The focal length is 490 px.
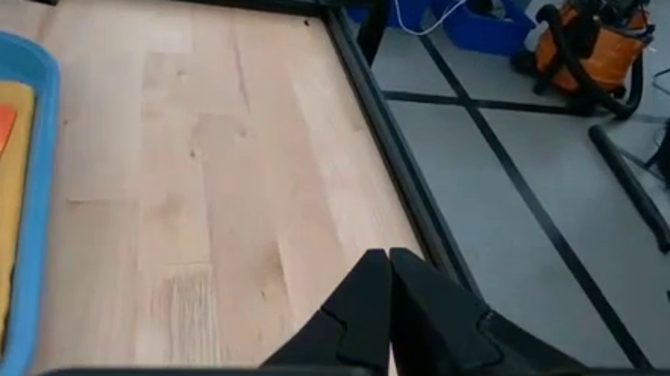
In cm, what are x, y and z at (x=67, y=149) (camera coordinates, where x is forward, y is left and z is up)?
(36.4, 19.9, 2.9)

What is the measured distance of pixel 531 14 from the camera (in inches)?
116.92

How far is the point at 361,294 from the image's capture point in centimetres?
8.0

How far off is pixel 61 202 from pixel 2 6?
10.42 inches

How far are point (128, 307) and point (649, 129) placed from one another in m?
2.794

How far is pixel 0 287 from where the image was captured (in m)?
0.266

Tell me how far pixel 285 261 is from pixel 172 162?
0.399 feet

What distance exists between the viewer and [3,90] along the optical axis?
0.369m

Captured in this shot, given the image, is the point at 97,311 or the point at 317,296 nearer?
the point at 97,311

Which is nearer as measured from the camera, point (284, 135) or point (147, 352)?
point (147, 352)

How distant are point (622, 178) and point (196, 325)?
7.341 feet

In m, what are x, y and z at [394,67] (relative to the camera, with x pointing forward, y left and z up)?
(2.290, -0.279, 0.563)

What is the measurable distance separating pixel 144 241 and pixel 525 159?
1920mm

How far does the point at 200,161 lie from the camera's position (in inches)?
15.34

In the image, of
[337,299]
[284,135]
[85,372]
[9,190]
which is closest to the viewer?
[85,372]

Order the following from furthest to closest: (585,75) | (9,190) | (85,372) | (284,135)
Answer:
(585,75), (284,135), (9,190), (85,372)

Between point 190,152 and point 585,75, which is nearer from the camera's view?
point 190,152

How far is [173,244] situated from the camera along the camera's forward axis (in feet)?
1.082

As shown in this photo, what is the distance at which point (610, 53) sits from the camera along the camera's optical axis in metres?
2.259

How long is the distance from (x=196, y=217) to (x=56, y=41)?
243mm

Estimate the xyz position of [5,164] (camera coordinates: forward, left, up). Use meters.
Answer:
(0.330, 0.223, 0.016)

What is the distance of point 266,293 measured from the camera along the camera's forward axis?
0.321 m

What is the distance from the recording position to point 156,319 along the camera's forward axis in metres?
0.290
